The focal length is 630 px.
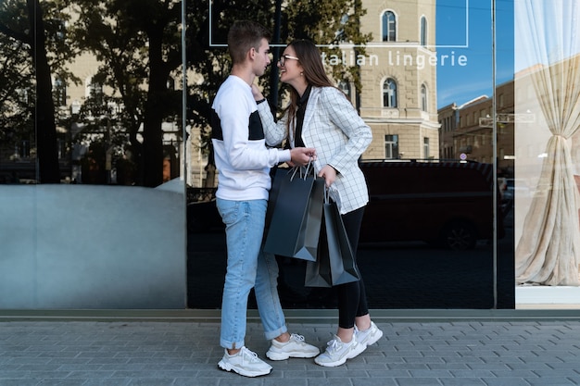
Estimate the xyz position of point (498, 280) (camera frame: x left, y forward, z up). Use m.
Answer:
(-1.66, 4.96, -0.70)

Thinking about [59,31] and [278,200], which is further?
[59,31]

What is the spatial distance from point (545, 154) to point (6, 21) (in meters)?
4.48

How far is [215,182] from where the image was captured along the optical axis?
4938 mm

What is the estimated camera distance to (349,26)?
4902mm

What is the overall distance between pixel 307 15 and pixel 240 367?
2.74 metres

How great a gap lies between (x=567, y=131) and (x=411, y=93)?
1321 millimetres

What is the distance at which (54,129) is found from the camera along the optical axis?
16.6 ft

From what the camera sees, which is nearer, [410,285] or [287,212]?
[287,212]

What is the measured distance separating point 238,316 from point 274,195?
75 centimetres

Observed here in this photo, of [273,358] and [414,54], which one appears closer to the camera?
[273,358]

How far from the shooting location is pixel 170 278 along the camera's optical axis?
198 inches

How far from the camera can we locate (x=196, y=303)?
502cm

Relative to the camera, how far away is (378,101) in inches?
193

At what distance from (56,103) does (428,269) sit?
327 centimetres

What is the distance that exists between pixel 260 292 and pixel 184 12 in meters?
2.34

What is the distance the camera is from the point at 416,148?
16.0 ft

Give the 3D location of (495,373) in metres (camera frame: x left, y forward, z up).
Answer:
(-1.22, 3.71, -1.07)

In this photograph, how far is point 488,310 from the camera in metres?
4.97

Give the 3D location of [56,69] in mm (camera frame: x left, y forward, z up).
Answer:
(1885, 5066, 997)

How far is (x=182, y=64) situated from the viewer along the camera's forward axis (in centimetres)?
493
